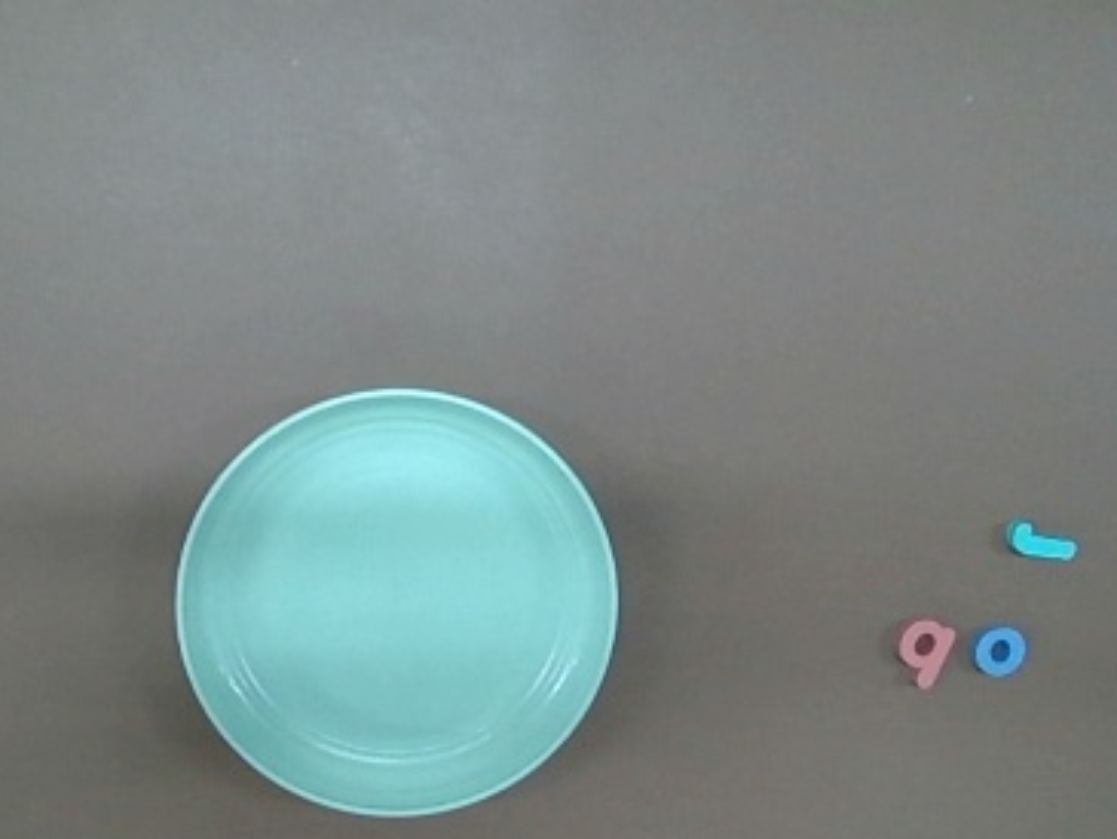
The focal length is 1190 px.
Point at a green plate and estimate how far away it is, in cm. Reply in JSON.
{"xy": [396, 598], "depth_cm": 55.5}
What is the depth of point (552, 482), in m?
0.54
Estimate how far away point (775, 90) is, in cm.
52.9
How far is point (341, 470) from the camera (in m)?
0.54
